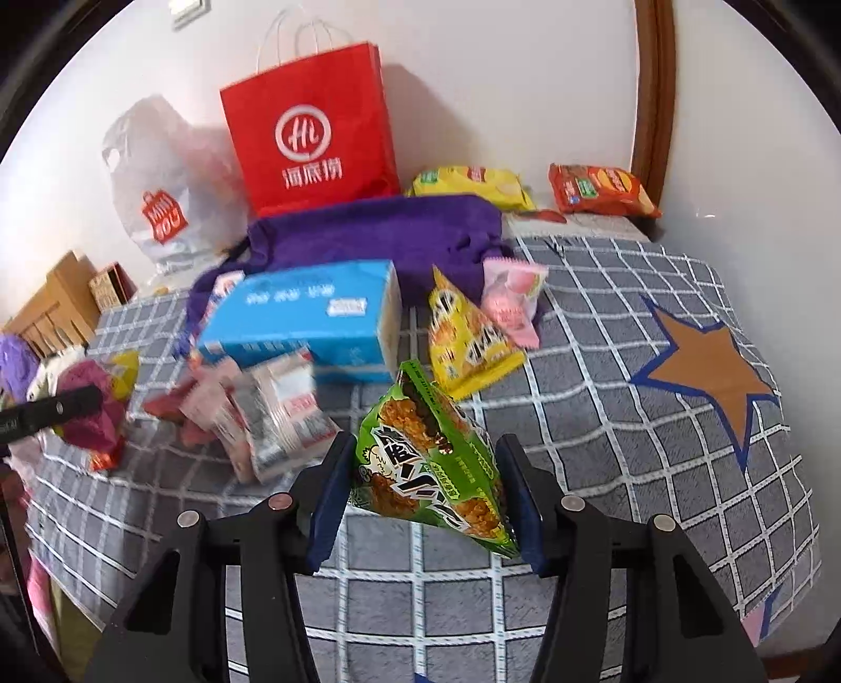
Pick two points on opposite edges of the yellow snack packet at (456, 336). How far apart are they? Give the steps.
Physical span ≈ 5.1 cm
Opposite edges: (431, 362), (481, 311)
Span in pixels = √((481 - 431)² + (362 - 311)²) = 71 px
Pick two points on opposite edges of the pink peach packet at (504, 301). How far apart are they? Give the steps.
Physical span ≈ 4.5 cm
Opposite edges: (481, 299), (536, 305)
Span in pixels = √((536 - 481)² + (305 - 299)²) = 55 px
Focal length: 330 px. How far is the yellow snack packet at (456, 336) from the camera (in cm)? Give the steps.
Depth = focal length × physical span / span in pixels = 330 × 5.1 / 71 = 23.7 cm
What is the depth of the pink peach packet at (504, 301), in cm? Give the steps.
Depth = focal length × physical span / span in pixels = 330 × 4.5 / 55 = 27.0 cm
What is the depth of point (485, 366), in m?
0.23
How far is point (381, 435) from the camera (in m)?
0.09
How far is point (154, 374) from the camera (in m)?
0.27
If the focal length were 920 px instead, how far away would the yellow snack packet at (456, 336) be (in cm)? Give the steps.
Depth = focal length × physical span / span in pixels = 920 × 5.1 / 71 = 66.1 cm
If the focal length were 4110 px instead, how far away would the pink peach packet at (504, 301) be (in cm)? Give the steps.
Depth = focal length × physical span / span in pixels = 4110 × 4.5 / 55 = 336.3 cm
